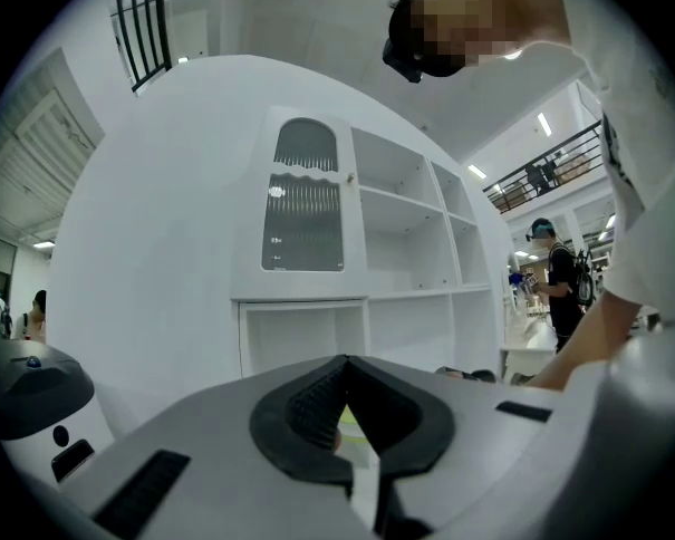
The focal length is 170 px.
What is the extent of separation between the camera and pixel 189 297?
47.1 centimetres

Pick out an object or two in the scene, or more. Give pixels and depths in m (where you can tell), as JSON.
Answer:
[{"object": "cabinet", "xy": [355, 267], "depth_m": 0.395}, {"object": "person", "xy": [562, 283]}]

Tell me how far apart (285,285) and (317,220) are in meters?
0.172

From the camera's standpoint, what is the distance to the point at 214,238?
537 millimetres

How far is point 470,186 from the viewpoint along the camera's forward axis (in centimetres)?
140.4

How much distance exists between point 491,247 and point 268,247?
6.120 ft

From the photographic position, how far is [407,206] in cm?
57.8

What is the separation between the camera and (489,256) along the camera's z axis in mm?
1195

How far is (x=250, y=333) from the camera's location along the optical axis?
0.341 meters

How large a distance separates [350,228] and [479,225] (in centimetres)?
78.2

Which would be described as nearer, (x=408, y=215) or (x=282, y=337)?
(x=282, y=337)

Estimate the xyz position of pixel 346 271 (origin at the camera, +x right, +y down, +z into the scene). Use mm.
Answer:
(20, 4, 386)

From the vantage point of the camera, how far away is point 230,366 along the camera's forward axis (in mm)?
461

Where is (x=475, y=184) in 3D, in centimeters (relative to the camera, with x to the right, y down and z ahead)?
(160.4, -101.3, 150.0)

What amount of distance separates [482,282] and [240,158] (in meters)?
1.284

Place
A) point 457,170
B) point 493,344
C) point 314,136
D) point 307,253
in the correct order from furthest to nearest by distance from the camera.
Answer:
point 457,170 > point 493,344 > point 314,136 > point 307,253

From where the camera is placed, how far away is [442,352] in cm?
76.4

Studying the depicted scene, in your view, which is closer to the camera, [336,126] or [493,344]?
[336,126]
